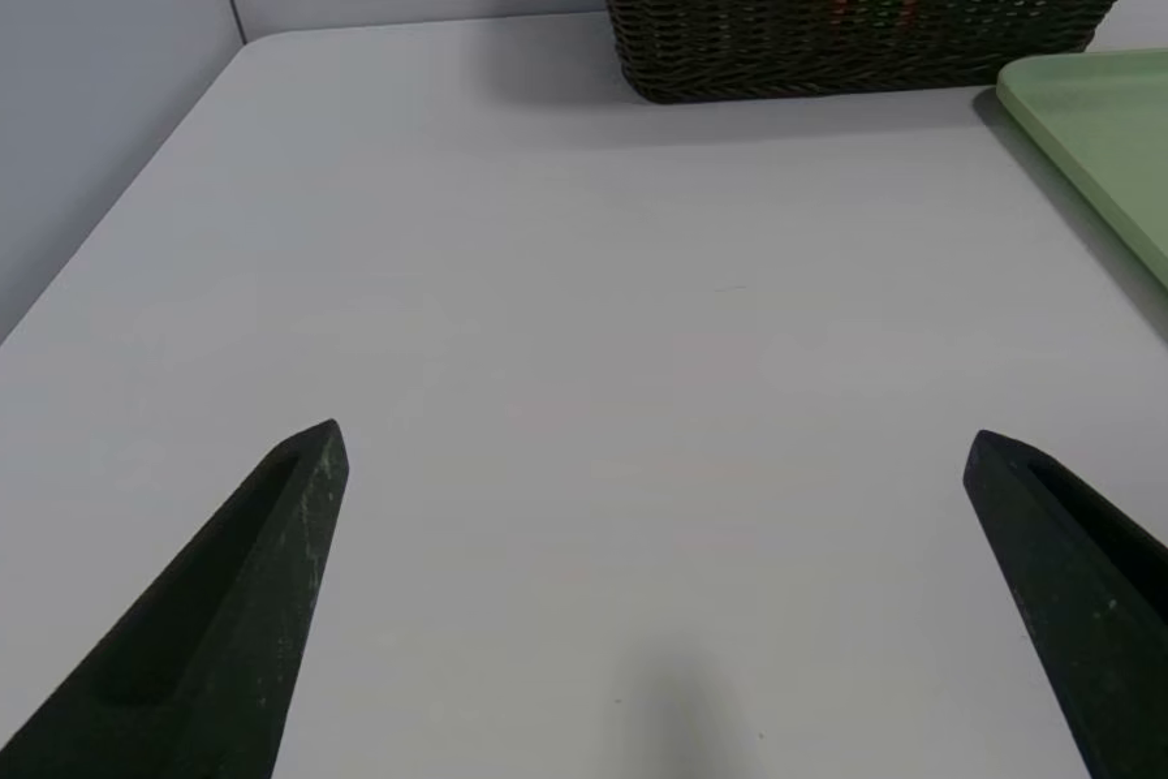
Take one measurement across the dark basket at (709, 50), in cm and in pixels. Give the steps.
Real span ≈ 23.3 cm
Edge pixels: (619, 51), (1074, 51)
Span in the image = 1074 - 619 = 455 px
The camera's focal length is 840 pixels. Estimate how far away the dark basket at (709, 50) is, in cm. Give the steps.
Distance = focal length * real span / span in the image = 840 * 23.3 / 455 = 43.0 cm
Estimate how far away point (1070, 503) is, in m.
0.102
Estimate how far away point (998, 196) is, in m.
0.345
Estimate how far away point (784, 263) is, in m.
0.318
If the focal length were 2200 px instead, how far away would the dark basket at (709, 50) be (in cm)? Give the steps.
Distance = focal length * real span / span in the image = 2200 * 23.3 / 455 = 112.7 cm
